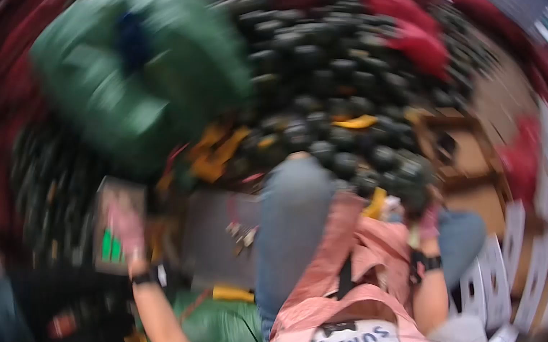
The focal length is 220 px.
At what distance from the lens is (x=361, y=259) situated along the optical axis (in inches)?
15.97

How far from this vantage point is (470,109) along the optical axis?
25.87 inches

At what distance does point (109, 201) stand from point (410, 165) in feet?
1.971

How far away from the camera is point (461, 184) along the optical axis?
0.527m

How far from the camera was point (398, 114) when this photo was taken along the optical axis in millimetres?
718

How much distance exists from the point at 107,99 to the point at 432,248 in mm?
817

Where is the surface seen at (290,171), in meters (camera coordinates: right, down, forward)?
(0.027, 0.000, 0.362)

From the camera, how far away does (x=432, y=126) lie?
2.107 feet

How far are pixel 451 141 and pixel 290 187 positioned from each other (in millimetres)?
661

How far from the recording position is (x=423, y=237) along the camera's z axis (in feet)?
1.167

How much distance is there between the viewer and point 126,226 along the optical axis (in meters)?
0.360

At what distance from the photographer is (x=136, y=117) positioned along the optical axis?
46.7 centimetres

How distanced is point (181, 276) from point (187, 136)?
1.651ft

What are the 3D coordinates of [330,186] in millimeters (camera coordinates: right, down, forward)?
(96, 26, 367)

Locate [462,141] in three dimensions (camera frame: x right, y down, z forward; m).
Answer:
(0.672, -0.121, 0.570)

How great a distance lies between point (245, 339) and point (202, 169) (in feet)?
1.869

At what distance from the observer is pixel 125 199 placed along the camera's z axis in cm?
36.9
